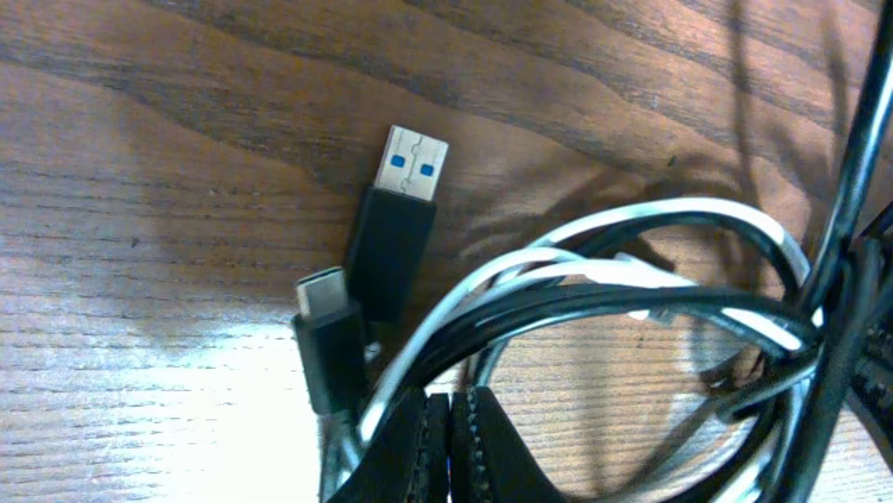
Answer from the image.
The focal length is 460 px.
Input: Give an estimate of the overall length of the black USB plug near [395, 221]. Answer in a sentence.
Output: Physically, the black USB plug near [395, 221] is about 3.9 centimeters in length.
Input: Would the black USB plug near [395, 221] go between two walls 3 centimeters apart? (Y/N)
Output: Y
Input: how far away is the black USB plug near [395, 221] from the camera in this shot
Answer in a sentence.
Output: In camera coordinates, the black USB plug near [395, 221] has a depth of 9.4 centimeters.
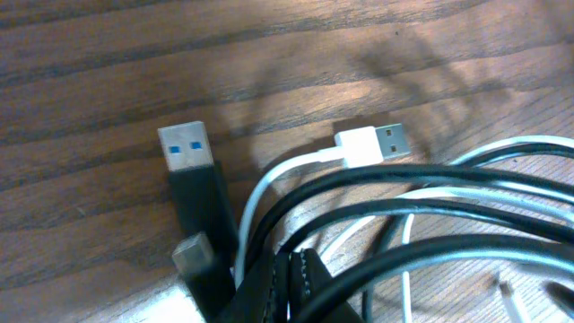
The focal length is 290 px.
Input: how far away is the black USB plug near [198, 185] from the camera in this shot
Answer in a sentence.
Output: In camera coordinates, the black USB plug near [198, 185] has a depth of 8.4 centimeters.
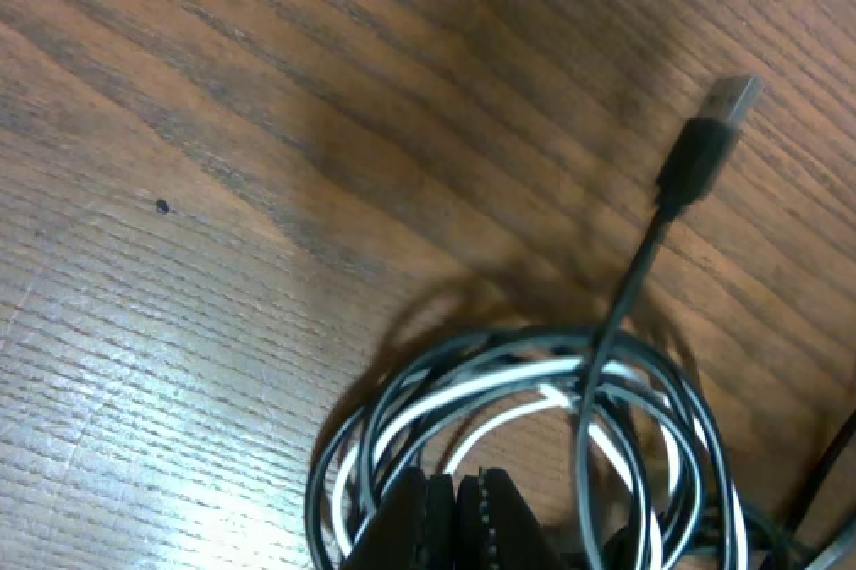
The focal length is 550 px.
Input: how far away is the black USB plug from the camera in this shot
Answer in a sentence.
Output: In camera coordinates, the black USB plug has a depth of 17.1 centimeters.
